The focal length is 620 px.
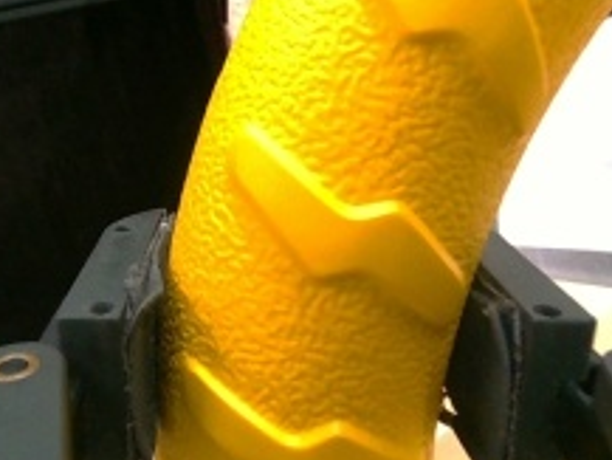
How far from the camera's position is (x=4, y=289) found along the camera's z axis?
0.992m

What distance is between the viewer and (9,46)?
94.6cm

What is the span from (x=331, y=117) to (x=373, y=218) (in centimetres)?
1.1

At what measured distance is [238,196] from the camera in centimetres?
6.6

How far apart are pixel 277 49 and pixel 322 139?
1.1 cm

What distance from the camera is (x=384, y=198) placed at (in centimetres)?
6.2

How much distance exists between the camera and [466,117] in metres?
0.062

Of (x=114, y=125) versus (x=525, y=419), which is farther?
(x=114, y=125)

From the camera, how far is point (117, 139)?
1.119 meters

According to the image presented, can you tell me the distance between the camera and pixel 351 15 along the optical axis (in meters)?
0.059

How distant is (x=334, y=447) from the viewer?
0.069 meters

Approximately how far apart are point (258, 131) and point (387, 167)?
0.014m

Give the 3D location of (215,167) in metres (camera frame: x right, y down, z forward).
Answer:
(-0.010, -0.007, 0.069)

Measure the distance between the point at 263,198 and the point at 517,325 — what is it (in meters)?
0.032

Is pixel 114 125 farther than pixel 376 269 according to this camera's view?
Yes

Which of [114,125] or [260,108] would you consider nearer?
[260,108]

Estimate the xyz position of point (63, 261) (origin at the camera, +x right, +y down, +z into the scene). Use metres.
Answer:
(-0.438, 0.056, 1.068)

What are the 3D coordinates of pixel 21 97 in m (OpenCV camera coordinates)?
(-0.472, -0.220, 0.971)

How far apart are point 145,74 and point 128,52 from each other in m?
0.054

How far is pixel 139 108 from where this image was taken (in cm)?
115.1

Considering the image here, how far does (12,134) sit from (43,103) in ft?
0.254
